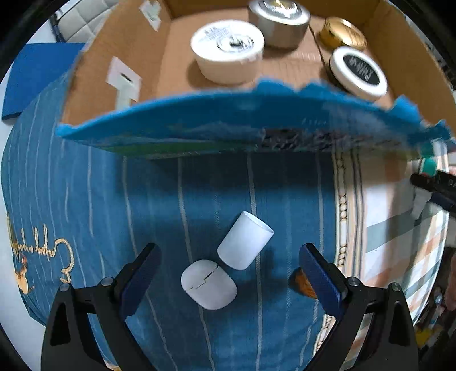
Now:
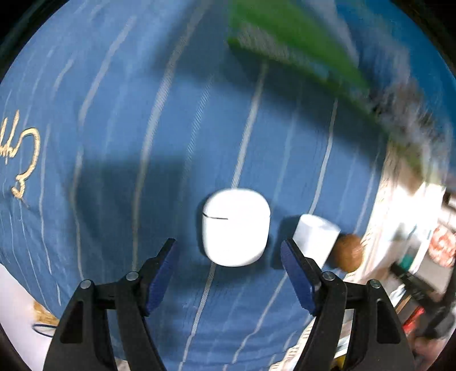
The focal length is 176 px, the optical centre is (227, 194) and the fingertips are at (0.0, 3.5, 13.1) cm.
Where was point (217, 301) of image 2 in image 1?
[217, 334]
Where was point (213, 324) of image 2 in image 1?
[224, 350]
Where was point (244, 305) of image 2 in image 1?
[238, 334]
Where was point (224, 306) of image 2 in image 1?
[224, 336]
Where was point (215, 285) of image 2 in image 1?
[210, 324]
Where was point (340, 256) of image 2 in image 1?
[302, 288]
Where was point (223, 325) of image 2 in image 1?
[231, 350]
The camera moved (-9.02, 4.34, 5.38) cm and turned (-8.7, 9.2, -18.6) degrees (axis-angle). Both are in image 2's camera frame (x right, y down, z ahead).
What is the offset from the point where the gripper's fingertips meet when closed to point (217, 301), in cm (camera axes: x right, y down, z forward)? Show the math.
Same point in image 1: (217, 334)
Lens distortion: too large to triangulate
Depth by eye ≈ 14.8 cm
Right of the camera ≈ -1.0 cm
Down from the camera ≈ 10.3 cm
From the fingertips = (right, down, depth) − fingertips = (-1.0, 10.3, 14.8) − (0.0, 3.5, 13.1) = (-1.0, 6.8, 1.7) cm
Would closing now pinch that exact spot? no
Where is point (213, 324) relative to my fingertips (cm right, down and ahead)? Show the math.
Same point in image 1: (224, 350)
Lens distortion: too large to triangulate
Depth by eye ≈ 15.5 cm
Right of the camera ≈ -1.5 cm
Down from the camera ≈ 14.2 cm
From the fingertips = (right, down, depth) − fingertips = (-1.5, 14.2, 15.5) − (0.0, 3.5, 13.1) = (-1.5, 10.7, 2.4) cm
Would closing now pinch that exact spot? no
